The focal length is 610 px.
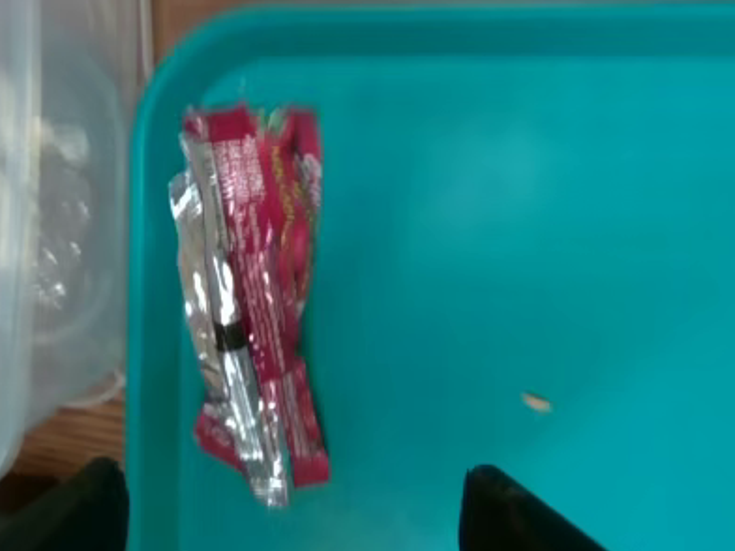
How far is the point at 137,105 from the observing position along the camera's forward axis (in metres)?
0.20

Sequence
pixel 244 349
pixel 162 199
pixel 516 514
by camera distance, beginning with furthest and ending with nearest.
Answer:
pixel 162 199
pixel 244 349
pixel 516 514

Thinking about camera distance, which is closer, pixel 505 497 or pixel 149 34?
pixel 505 497

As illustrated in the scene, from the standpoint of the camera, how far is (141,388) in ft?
0.68

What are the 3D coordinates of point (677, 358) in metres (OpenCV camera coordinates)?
(0.103, 0.028, 0.217)

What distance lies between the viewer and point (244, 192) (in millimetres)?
177

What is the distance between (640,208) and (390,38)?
3.95 inches

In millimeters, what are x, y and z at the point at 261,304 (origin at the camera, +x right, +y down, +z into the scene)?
(-33, 9, 184)

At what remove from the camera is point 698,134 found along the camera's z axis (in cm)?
21.1

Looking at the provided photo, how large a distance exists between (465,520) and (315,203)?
0.432 feet

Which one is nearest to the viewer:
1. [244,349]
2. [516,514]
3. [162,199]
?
[516,514]

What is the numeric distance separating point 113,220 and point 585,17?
172 mm

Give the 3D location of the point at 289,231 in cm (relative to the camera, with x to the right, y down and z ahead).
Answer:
(-2.5, -1.4, 19.0)

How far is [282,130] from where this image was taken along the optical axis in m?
0.19

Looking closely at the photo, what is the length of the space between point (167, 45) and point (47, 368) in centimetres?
12.5

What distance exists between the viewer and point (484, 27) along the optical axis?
199mm

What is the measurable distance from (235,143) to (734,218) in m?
0.16

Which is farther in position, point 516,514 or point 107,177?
point 107,177

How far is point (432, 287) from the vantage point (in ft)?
0.71

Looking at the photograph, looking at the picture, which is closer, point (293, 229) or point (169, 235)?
point (293, 229)

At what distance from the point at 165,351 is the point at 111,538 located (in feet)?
0.44

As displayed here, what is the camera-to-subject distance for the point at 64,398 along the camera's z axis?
21.3 centimetres

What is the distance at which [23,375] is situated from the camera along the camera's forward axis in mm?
126
